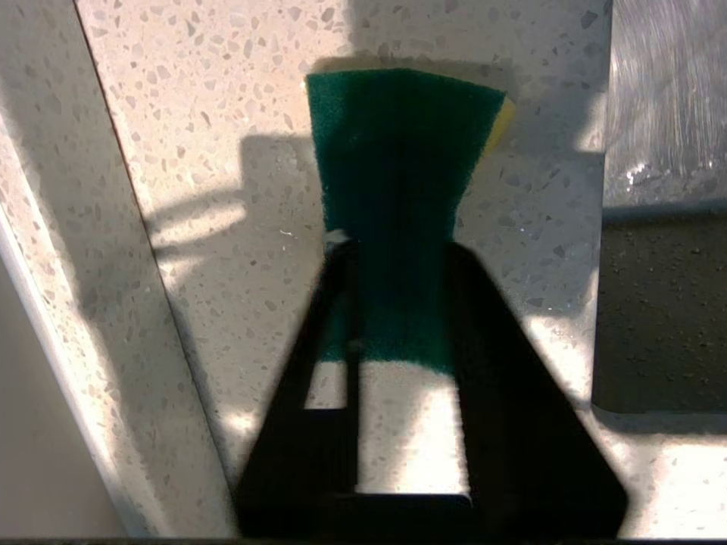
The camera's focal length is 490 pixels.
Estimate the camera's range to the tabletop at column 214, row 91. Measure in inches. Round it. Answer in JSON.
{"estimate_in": 7}
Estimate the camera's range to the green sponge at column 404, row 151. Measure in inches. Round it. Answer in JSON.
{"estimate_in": 6}
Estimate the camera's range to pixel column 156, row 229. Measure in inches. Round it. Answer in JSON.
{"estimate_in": 7}
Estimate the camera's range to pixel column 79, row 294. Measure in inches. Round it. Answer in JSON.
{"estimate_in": 6}
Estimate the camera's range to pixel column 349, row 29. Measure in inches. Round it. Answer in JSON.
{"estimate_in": 6}
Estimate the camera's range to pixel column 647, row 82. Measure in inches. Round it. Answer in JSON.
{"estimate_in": 13}
